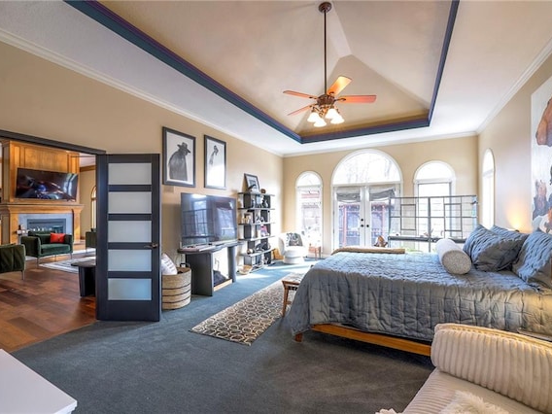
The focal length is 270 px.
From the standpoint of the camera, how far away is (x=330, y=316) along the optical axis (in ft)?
8.60

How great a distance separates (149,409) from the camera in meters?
1.83

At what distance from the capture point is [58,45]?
2673 millimetres

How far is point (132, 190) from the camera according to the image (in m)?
3.39

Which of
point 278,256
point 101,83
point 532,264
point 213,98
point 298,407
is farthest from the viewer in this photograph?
point 278,256

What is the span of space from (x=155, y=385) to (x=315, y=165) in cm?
612

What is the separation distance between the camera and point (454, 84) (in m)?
3.62

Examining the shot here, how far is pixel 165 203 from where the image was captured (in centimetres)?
421

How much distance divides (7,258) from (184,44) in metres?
5.08

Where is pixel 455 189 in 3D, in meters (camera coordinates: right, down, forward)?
(3.81, -0.36, 5.87)

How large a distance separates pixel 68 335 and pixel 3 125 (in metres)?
2.23

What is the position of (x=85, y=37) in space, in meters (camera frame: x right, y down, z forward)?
(-1.87, -1.66, 2.58)

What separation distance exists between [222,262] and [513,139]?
16.2 ft

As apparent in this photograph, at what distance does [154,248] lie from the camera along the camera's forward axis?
11.0ft

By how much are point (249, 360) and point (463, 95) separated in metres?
4.46

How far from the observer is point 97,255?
10.9 ft

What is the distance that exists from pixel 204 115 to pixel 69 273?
4.42 m

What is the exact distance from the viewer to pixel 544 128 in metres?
2.77

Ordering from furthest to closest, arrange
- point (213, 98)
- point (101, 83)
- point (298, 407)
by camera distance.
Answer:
point (213, 98) > point (101, 83) > point (298, 407)

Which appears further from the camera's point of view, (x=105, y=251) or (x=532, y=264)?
(x=105, y=251)

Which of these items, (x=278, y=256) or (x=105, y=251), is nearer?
(x=105, y=251)

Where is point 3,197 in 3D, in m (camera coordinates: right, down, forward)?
(-6.39, -0.22, 6.11)
